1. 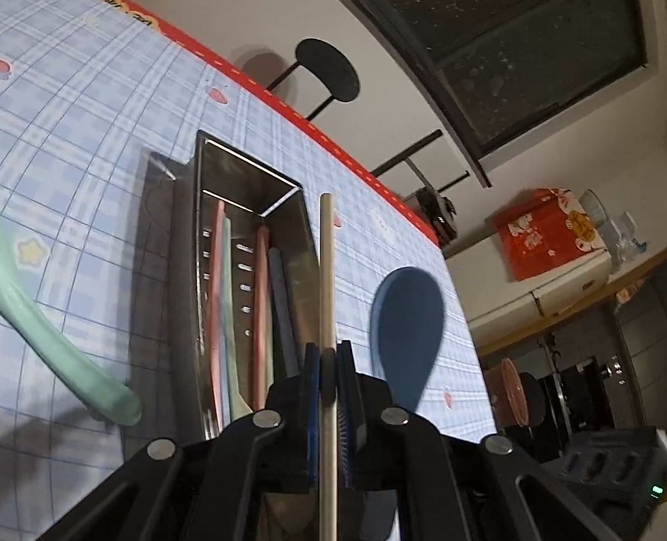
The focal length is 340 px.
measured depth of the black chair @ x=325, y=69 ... 0.869 metres.
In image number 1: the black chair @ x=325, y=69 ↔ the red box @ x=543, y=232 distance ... 1.450 metres.
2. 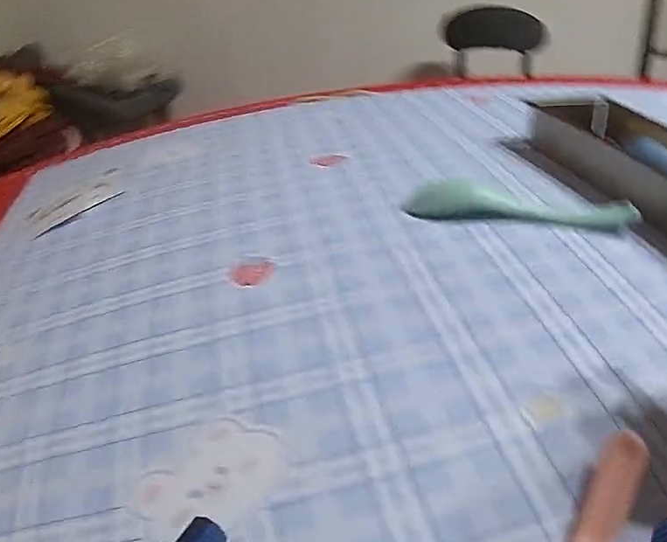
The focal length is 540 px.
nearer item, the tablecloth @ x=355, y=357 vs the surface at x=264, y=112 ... The tablecloth @ x=355, y=357.
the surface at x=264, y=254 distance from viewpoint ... 0.322 metres.
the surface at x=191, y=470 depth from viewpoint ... 0.198 metres.
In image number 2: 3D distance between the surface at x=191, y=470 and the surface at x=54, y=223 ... 0.306 metres.
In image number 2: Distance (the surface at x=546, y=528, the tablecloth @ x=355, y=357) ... 0.113 metres.
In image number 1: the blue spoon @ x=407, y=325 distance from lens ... 0.145 metres.
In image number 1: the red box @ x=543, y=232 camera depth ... 1.601 metres.
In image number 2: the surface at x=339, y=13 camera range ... 1.237 metres.
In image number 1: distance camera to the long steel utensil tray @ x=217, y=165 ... 0.206 metres.
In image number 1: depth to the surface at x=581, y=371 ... 2.853 metres.
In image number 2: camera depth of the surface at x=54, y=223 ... 0.413 metres.
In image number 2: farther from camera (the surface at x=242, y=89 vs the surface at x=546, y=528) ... The surface at x=242, y=89.
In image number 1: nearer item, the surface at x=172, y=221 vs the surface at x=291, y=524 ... The surface at x=291, y=524.
